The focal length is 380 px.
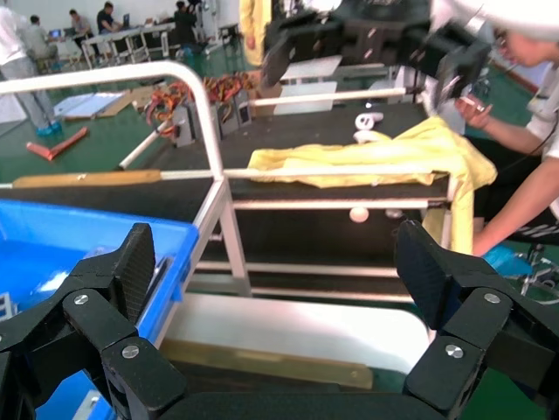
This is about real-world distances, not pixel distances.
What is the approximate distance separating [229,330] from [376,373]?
27.6 cm

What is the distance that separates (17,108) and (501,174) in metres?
5.395

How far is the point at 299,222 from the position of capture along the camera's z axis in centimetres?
161.9

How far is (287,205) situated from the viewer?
3.854ft

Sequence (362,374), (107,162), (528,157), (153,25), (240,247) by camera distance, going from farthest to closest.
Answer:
(153,25)
(107,162)
(528,157)
(240,247)
(362,374)

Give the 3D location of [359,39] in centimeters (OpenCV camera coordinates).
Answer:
(6.1, -13.2, 30.0)

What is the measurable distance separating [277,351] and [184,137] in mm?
1086

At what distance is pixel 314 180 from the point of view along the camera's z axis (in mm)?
1163

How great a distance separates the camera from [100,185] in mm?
808

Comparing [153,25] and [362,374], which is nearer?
[362,374]

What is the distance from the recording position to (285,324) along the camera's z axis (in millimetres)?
738

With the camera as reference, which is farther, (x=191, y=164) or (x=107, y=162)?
(x=107, y=162)

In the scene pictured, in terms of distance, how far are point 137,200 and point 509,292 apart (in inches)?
28.19

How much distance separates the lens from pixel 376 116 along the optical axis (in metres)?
1.499

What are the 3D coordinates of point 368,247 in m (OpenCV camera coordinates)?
(0.332, 0.141, 1.467)

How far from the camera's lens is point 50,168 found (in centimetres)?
342.7

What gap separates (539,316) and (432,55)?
223 mm

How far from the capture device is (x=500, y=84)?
412.7cm

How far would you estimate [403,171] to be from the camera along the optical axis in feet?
3.611

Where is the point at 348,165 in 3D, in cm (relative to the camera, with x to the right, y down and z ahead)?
(19.8, -12.9, 113.6)

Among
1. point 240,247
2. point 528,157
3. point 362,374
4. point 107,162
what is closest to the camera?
point 362,374

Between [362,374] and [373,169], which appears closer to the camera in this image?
[362,374]
